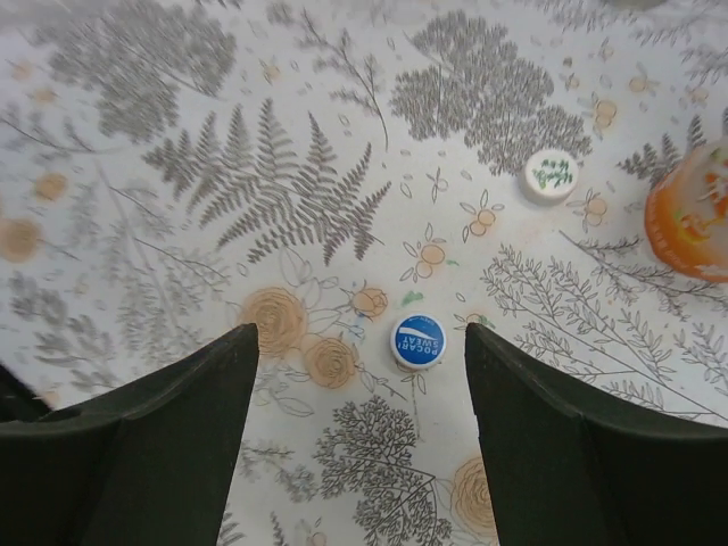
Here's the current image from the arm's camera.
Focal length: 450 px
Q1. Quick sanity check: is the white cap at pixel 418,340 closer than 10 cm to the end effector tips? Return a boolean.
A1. true

